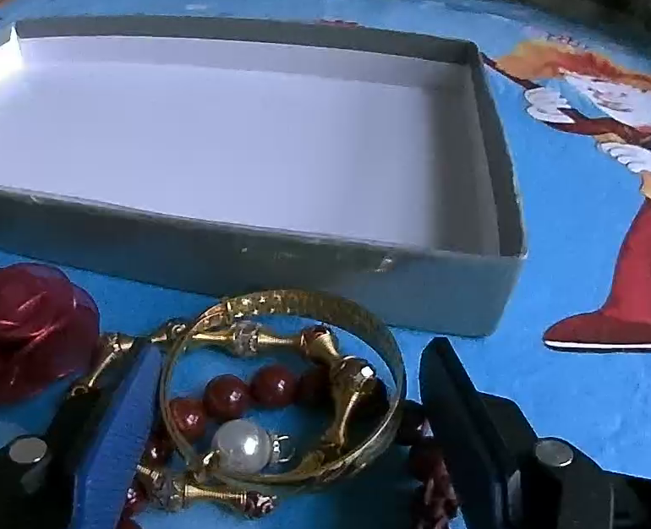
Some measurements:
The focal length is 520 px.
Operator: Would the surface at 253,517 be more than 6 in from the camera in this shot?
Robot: no
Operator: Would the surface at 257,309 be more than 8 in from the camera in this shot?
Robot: no
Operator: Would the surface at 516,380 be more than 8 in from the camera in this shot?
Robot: no
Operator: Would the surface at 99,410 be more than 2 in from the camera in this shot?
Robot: yes
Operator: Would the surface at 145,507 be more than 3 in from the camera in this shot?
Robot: yes
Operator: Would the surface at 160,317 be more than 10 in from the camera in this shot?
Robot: no
